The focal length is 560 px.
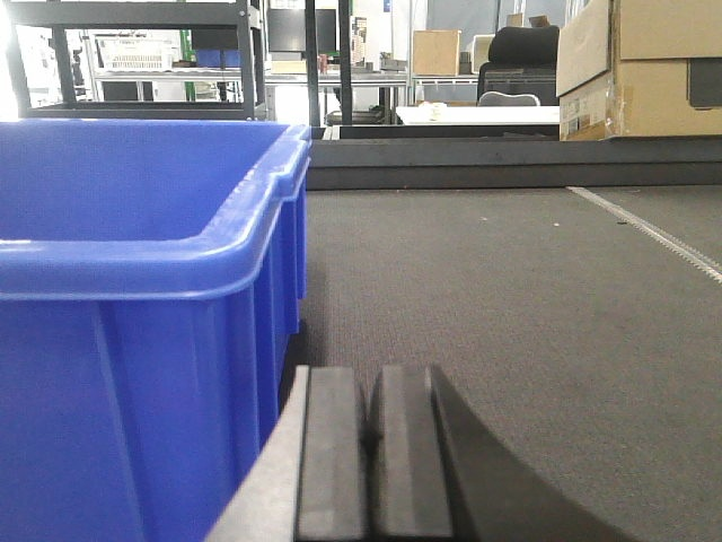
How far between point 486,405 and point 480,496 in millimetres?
323

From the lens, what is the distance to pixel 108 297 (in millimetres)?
172

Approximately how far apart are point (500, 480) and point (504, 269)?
0.561m

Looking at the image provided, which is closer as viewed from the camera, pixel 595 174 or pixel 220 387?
pixel 220 387

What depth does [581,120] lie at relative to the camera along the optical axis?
107.2 cm

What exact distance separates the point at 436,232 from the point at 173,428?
22.69 inches

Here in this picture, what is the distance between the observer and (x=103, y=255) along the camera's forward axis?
17.0cm

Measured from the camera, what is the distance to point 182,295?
174 mm

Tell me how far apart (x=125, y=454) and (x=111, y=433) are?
0.010 m

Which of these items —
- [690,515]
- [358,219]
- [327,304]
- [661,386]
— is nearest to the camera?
[690,515]

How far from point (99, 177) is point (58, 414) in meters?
0.333

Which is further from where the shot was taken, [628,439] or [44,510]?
[628,439]

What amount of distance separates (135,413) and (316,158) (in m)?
0.761

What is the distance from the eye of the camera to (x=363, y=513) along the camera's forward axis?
3.03 inches

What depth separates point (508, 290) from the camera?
0.564m

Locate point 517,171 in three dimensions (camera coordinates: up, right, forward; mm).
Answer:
(145, 274, 965)

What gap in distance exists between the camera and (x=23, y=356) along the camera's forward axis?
18.8 cm

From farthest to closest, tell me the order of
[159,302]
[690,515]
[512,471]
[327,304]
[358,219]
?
1. [358,219]
2. [327,304]
3. [690,515]
4. [159,302]
5. [512,471]

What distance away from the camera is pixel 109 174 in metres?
0.486

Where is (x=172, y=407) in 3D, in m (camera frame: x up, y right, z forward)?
(-0.055, -0.068, 0.203)

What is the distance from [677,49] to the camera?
2.945ft

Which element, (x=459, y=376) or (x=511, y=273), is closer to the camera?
(x=459, y=376)

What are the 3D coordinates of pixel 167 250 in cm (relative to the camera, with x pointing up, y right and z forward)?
(0.1, -6.0, 17.4)
